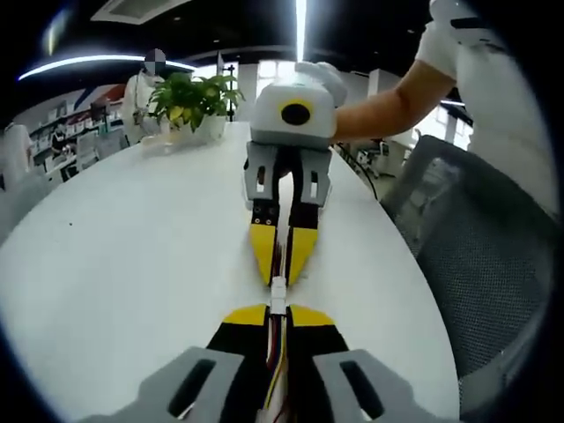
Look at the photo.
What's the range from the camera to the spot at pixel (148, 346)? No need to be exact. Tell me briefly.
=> Roughly 0.09m from the viewpoint.
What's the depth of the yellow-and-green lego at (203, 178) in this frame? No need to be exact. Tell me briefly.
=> I can't answer that: there isn't a yellow-and-green lego in the photo.
